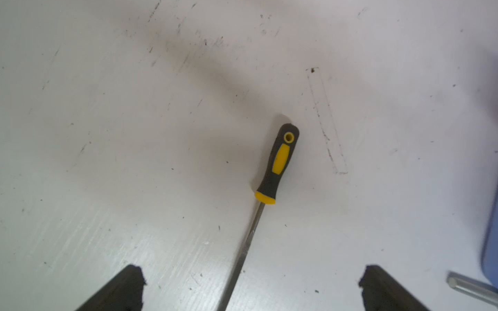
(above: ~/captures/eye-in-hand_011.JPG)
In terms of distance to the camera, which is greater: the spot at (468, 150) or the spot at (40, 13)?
spot at (468, 150)

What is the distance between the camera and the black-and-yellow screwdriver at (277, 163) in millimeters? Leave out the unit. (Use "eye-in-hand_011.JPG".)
176

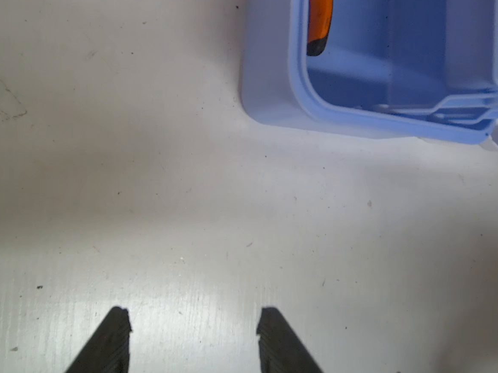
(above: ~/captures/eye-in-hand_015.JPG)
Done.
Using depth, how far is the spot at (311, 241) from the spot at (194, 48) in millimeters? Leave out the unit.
159

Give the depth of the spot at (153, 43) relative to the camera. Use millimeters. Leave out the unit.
170

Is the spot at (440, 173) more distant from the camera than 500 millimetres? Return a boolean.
false

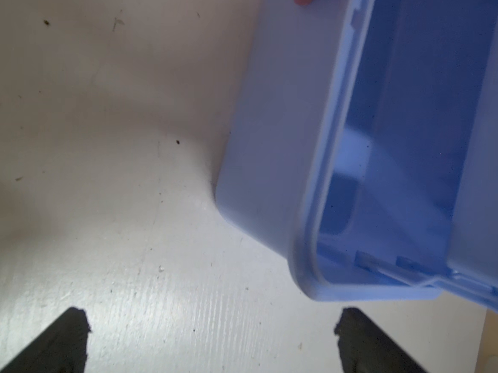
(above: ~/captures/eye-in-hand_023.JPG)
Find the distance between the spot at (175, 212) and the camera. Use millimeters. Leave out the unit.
146

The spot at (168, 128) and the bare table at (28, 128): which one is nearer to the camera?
bare table at (28, 128)

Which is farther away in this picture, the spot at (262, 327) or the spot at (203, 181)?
spot at (262, 327)

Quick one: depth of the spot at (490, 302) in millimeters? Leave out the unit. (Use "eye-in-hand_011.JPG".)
204

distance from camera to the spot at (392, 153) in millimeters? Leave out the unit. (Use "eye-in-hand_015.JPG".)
271

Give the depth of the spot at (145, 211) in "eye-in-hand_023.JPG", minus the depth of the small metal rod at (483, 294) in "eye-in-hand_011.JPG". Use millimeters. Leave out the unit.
-66

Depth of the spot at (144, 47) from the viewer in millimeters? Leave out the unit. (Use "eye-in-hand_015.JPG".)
168

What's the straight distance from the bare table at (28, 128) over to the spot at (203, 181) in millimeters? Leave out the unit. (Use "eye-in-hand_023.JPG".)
83

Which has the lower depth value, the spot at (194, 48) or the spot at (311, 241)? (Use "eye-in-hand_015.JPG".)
spot at (194, 48)

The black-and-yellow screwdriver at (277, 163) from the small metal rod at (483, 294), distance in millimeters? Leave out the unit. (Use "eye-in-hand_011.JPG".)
215

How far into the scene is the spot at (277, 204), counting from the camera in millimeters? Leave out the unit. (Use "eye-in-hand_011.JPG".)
188

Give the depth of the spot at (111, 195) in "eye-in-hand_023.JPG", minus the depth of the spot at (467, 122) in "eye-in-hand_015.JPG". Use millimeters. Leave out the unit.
-70

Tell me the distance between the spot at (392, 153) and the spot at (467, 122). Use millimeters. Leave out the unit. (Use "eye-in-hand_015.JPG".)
78

